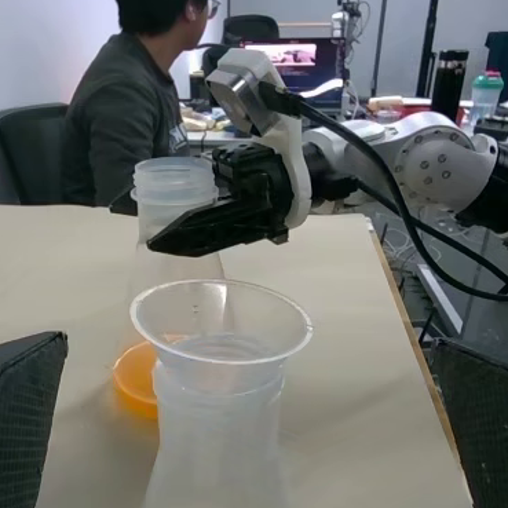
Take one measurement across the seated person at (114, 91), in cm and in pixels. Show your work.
True span ≈ 17.6 cm
Edges: (78, 85), (178, 103)
Span in the image = sqrt((178 - 78)^2 + (103 - 85)^2) = 102 px
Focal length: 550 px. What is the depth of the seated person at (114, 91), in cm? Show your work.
Depth = focal length * true span / span in the image = 550 * 17.6 / 102 = 94.9 cm
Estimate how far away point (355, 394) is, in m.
0.348
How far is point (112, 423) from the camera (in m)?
0.320
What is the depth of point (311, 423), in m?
0.324
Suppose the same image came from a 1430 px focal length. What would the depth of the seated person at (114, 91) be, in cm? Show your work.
Depth = focal length * true span / span in the image = 1430 * 17.6 / 102 = 246.7 cm
